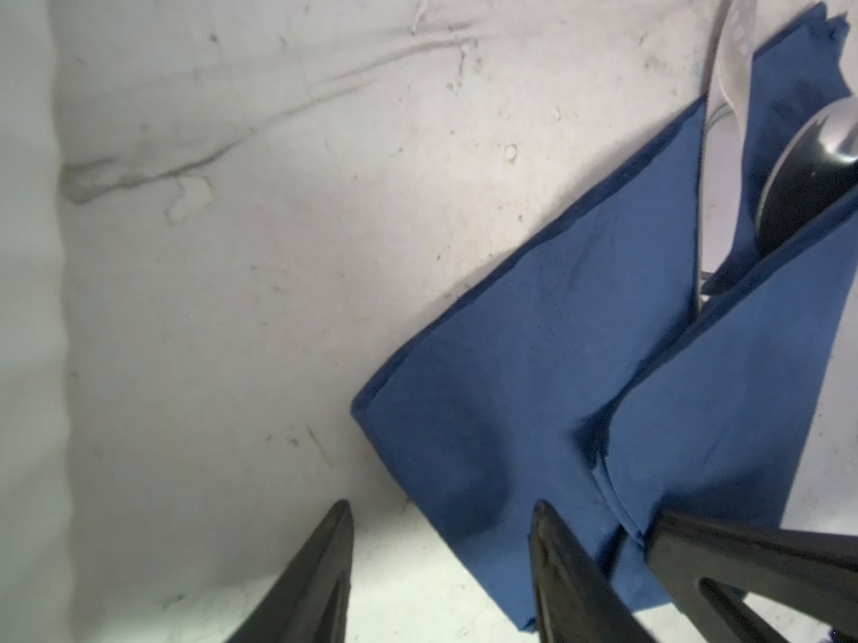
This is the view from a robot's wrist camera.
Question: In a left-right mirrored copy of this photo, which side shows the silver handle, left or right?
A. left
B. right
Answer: A

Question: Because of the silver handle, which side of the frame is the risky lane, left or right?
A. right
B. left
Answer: A

